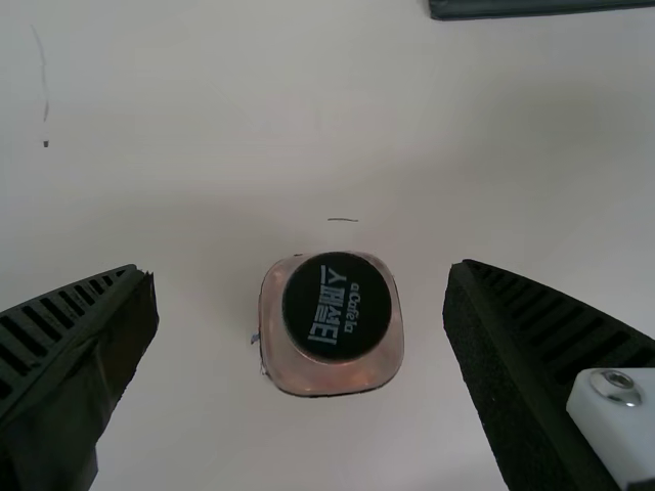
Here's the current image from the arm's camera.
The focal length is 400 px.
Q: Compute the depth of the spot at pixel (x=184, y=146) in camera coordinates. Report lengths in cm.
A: 33.8 cm.
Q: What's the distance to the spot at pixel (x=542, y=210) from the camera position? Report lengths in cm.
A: 33.6 cm.
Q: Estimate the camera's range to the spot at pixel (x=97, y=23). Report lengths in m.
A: 0.372 m.
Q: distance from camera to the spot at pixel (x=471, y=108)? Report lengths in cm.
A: 36.2 cm.
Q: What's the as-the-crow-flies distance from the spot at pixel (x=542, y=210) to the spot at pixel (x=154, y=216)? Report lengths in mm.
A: 322 mm.
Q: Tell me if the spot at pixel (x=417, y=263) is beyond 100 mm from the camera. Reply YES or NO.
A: YES.
